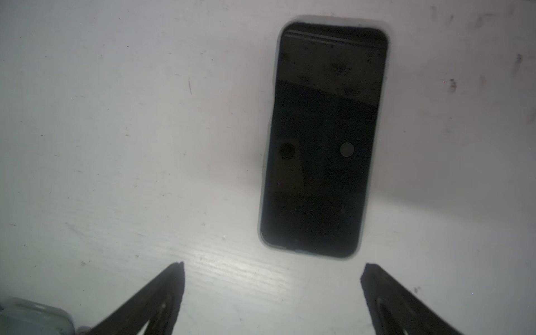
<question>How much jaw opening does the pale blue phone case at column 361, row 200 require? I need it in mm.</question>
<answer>72 millimeters</answer>
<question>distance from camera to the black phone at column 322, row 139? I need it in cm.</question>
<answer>13.4 centimeters</answer>
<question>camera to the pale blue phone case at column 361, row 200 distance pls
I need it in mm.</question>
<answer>134 millimeters</answer>
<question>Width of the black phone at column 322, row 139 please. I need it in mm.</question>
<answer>72 millimeters</answer>
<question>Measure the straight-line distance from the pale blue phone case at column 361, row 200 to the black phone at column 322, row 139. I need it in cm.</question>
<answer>4.9 centimeters</answer>
